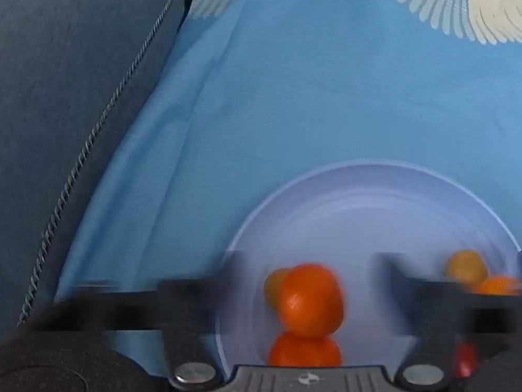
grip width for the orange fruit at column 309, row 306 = 32 millimetres
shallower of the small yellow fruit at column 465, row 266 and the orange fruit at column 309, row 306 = the orange fruit
